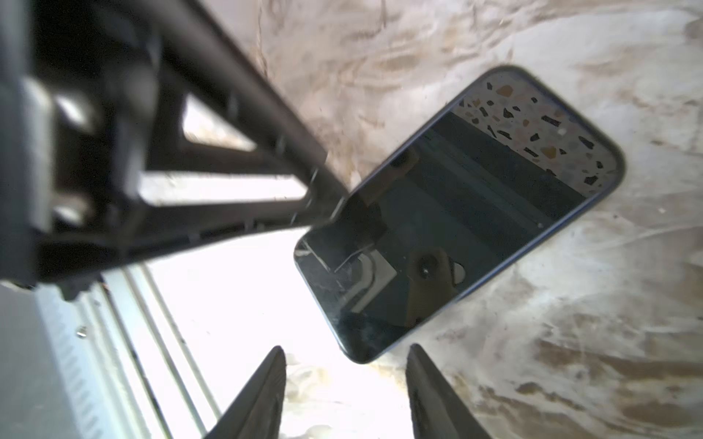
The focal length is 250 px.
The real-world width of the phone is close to 3.1 in.
